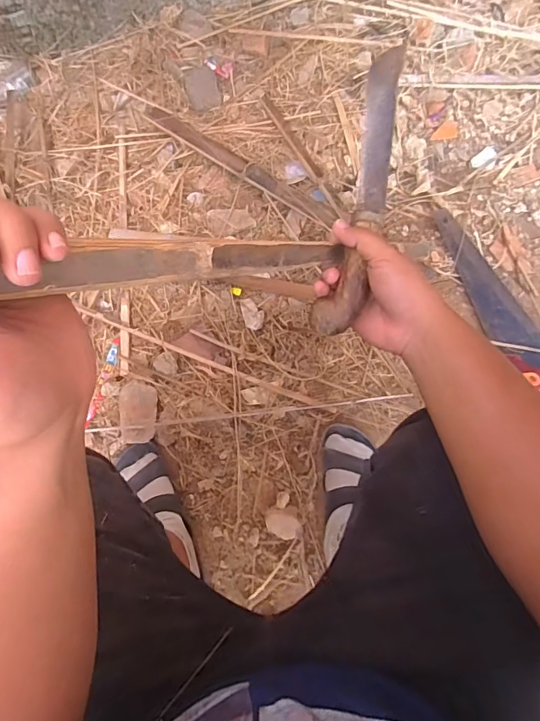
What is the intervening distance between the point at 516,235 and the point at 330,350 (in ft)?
1.77

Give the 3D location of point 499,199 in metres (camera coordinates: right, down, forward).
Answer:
(0.551, -0.399, 1.068)

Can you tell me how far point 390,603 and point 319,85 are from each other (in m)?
1.18

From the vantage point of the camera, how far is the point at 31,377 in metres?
0.17

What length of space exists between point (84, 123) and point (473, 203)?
40.18 inches

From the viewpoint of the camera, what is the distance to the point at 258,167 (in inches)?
38.91

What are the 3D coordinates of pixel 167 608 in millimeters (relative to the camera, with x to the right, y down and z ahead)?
(-94, 217, 421)

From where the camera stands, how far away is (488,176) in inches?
43.59

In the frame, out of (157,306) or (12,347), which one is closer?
(12,347)

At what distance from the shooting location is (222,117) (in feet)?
3.45

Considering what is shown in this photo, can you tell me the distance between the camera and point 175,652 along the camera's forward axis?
41.0 centimetres

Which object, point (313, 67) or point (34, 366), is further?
point (313, 67)

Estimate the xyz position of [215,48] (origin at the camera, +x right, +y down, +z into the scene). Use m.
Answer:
(-0.165, -0.945, 1.198)

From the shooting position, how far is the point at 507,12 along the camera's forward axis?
1299 millimetres

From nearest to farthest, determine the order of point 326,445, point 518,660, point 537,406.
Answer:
point 537,406 < point 518,660 < point 326,445

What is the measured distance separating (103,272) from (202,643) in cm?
35.7

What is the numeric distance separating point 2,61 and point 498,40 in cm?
149.3

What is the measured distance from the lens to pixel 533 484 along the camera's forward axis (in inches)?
13.40

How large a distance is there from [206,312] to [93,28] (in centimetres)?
103.0

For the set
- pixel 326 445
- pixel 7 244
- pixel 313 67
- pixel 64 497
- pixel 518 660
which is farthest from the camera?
pixel 313 67

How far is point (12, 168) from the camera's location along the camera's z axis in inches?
37.33

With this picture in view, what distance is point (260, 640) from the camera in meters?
0.44

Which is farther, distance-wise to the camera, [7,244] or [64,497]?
[64,497]
